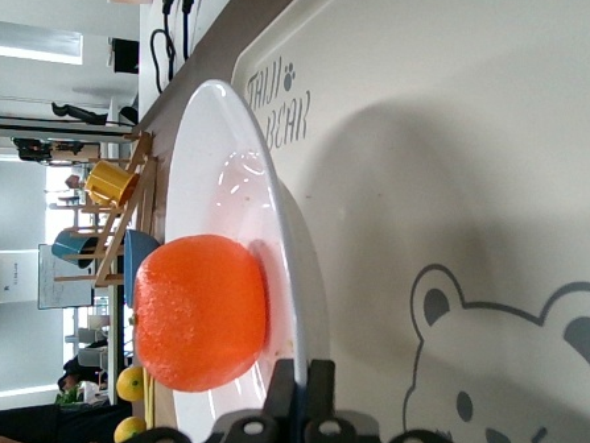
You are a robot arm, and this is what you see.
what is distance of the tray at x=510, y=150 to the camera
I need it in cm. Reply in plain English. Depth: 16.2 centimetres.
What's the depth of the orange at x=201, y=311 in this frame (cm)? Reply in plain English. Maybe 21.8 centimetres.
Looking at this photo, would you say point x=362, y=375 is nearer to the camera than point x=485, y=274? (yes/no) no
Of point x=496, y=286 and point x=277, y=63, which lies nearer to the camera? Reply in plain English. Closer: point x=496, y=286
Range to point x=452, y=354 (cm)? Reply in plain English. About 18.7 centimetres from the camera.
